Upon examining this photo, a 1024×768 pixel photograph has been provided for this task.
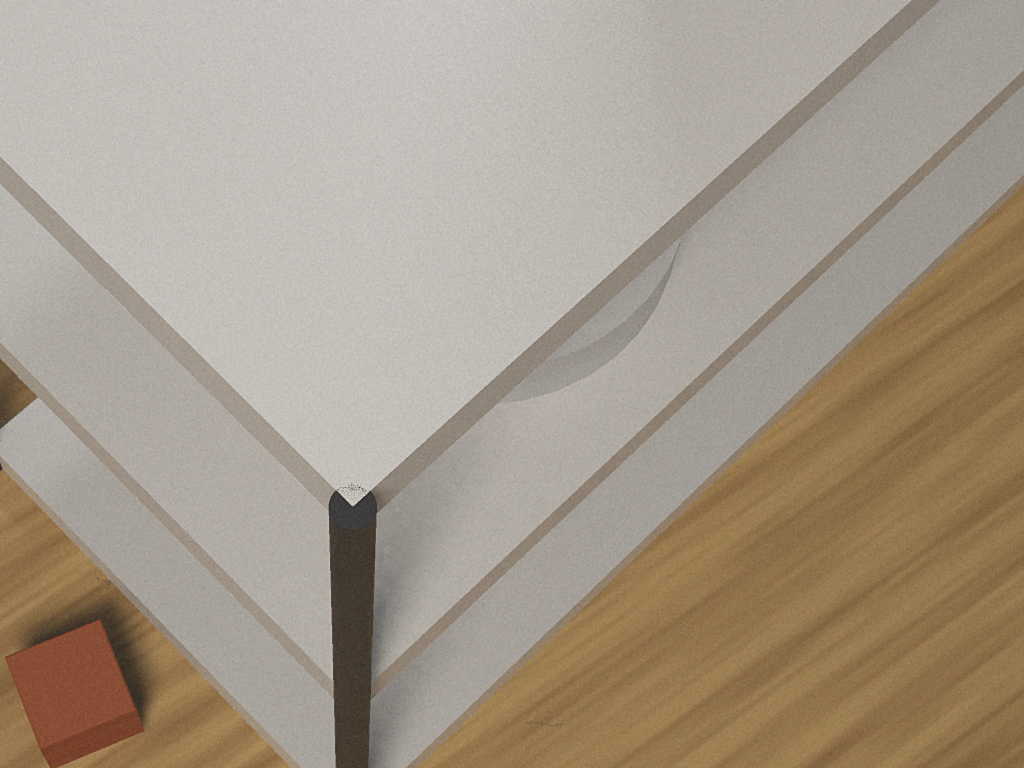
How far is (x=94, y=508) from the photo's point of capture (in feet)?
2.407

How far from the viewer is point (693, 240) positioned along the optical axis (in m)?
0.617

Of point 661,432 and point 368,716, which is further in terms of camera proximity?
point 661,432

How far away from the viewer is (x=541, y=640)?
0.732 m

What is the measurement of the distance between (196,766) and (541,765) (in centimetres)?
10.5

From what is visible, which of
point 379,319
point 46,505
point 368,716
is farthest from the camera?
point 46,505

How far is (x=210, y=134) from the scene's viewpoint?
45.5cm

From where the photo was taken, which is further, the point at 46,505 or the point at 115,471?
the point at 46,505

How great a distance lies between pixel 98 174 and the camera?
17.75 inches

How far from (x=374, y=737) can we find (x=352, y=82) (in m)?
0.301

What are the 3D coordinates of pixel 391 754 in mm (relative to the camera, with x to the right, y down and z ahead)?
(-36, 111, 712)

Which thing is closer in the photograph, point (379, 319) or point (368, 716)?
point (379, 319)

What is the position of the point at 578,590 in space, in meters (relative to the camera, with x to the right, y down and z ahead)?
(0.021, 0.064, 0.734)

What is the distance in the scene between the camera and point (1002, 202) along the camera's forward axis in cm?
80.7

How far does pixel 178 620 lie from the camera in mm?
723

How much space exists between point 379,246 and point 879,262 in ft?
1.191

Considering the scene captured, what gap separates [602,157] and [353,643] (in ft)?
0.390

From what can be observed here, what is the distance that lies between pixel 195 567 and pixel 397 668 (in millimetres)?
164

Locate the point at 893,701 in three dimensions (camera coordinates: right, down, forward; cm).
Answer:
(12.0, 9.9, 74.5)

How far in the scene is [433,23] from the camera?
467mm

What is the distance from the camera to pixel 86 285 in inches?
23.68

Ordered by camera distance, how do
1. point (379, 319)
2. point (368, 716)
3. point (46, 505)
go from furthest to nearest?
1. point (46, 505)
2. point (368, 716)
3. point (379, 319)
